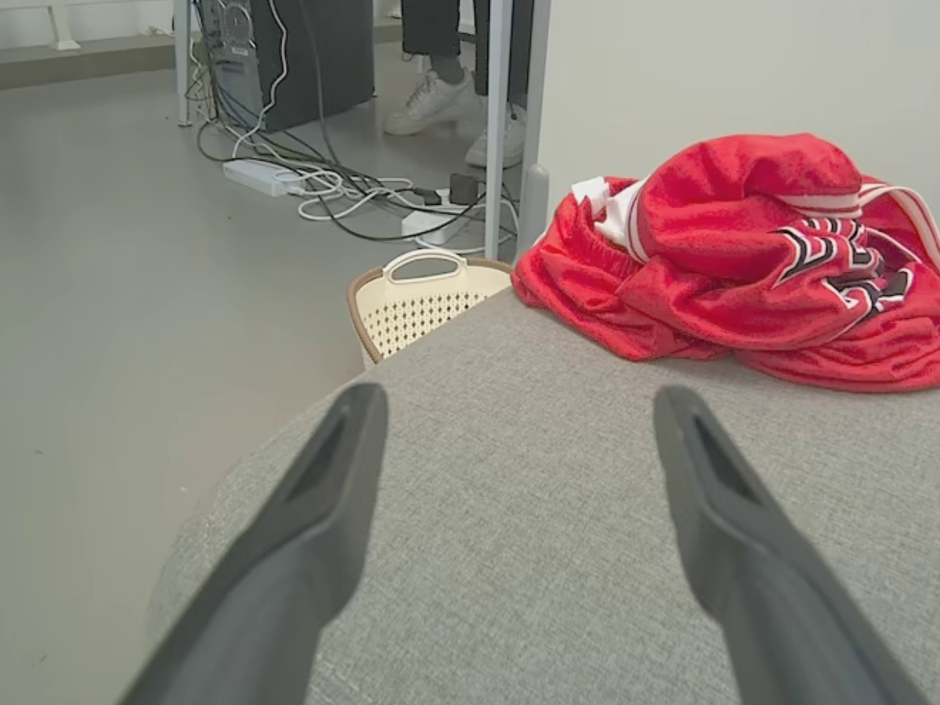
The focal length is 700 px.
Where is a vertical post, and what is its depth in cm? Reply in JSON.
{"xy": [496, 67], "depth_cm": 111.3}
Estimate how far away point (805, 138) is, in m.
0.352
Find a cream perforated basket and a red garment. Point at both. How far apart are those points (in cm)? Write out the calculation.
Cream perforated basket: pixel (402, 305), depth ~ 97.1 cm
Red garment: pixel (775, 259), depth ~ 31.8 cm
Offset across the image ~ 30.0 cm
Depth offset = 97.1 - 31.8 = 65.3 cm
Total distance = sqrt(offset across the image**2 + depth offset**2) = sqrt(30.0**2 + 65.3**2) = 71.9 cm
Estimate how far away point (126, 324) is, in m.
1.144
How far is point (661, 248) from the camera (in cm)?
34.5
